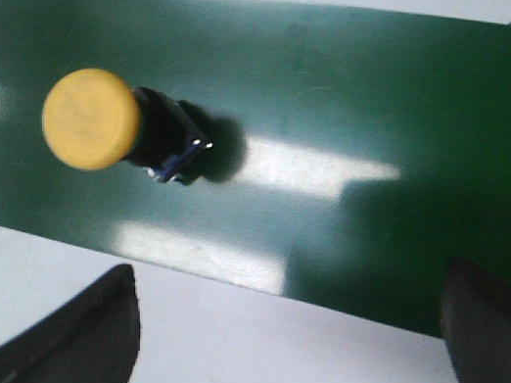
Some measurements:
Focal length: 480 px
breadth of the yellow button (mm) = 27
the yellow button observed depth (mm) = 129
